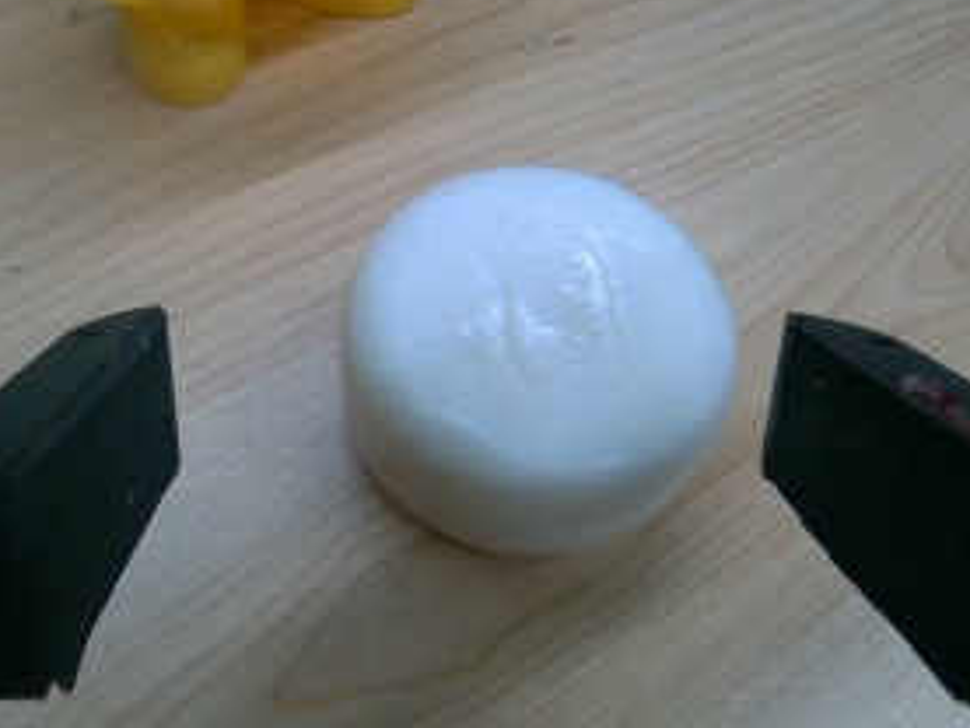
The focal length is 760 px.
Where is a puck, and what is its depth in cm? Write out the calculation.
Position in the image: (541, 355)
Edges: (344, 360), (737, 360)
Size in the image = 737 − 344 = 393 px
Actual size ≈ 6.3 cm
Distance = focal length × actual size / size in the image = 760 × 6.3 / 393 = 12.2 cm
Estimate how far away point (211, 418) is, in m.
0.147
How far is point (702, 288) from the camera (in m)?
0.125
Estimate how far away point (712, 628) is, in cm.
13.0
